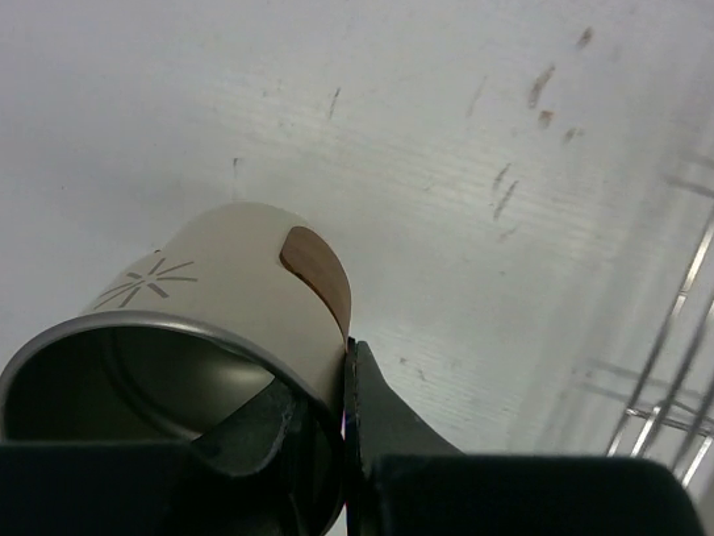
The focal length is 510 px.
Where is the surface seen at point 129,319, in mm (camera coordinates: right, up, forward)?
(-44, -10, 100)

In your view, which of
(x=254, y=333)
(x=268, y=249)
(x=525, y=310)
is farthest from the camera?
(x=525, y=310)

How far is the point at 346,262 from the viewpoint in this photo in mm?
245

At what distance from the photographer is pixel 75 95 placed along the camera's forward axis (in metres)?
0.230

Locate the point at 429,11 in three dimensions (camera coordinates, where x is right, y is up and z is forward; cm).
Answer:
(3.2, 11.2, 22.7)

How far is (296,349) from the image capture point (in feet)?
0.359

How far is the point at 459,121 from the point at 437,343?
0.344 ft

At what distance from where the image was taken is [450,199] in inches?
9.48

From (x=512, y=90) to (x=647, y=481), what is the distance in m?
0.225

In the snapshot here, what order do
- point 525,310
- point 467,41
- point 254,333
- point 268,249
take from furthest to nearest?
point 525,310
point 467,41
point 268,249
point 254,333

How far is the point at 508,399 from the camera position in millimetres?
257

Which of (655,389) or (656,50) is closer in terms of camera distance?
(656,50)

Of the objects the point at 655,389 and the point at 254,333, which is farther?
the point at 655,389

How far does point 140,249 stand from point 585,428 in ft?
0.786

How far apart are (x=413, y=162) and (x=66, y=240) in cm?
16.6

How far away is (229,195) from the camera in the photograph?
0.782ft

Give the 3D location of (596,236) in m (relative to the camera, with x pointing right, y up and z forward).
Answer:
(0.115, 0.015, 0.245)

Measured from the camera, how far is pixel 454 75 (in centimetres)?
23.2

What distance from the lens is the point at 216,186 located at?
9.36 inches

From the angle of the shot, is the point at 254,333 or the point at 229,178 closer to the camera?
the point at 254,333

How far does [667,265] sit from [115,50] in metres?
0.275

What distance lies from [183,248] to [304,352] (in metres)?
0.045

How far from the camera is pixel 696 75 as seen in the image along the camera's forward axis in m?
0.234
